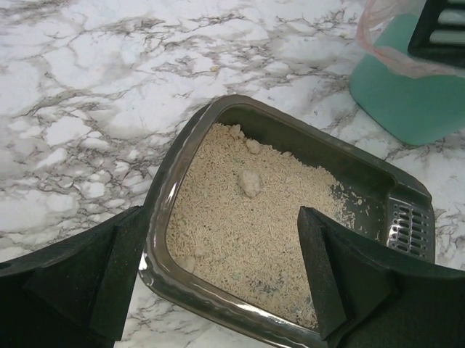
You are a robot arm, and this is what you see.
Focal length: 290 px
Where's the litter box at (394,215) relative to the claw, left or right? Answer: The litter box at (394,215)? right.
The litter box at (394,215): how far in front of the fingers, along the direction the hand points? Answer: Roughly 0.113 m ahead of the tips.
